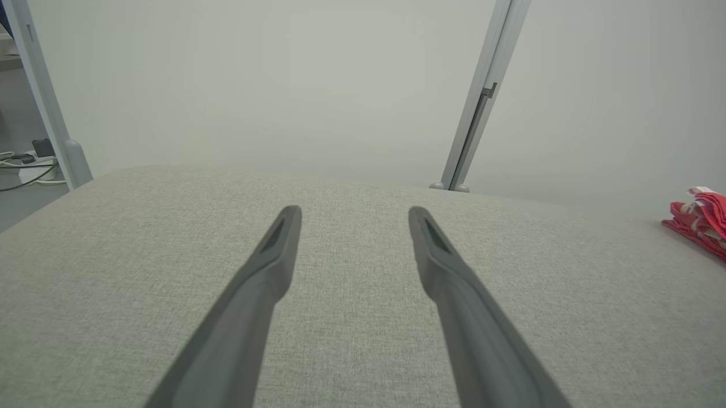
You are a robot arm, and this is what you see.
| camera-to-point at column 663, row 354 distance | 0.222 meters |
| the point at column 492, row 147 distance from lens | 0.714 meters |
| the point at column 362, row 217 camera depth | 0.346 meters |
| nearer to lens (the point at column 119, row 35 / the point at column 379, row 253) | The point at column 379, row 253 |
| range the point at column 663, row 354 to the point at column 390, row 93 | 0.599 meters |
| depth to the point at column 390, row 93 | 0.643 meters |
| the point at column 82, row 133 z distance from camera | 0.716 meters |
